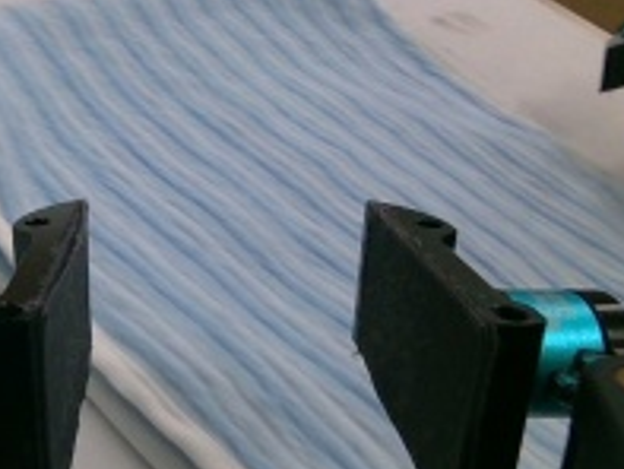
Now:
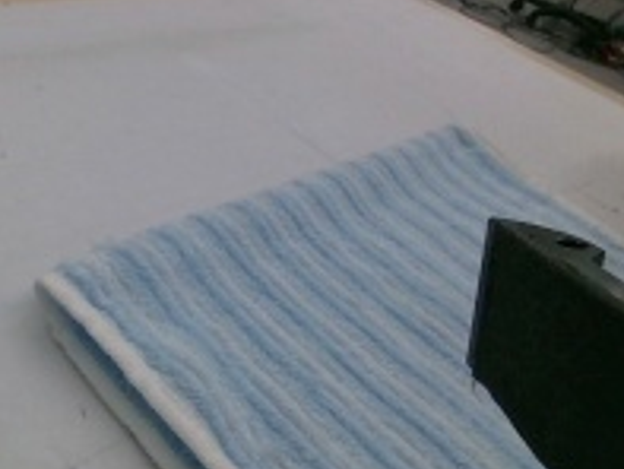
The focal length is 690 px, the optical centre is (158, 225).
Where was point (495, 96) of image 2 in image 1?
out of view
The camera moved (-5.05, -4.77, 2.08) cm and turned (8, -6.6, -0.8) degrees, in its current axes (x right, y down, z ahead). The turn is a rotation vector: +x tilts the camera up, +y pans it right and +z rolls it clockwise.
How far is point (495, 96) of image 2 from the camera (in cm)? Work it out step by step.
In image 1: out of view, so can't triangulate
Depth by eye ≈ 46.5 cm
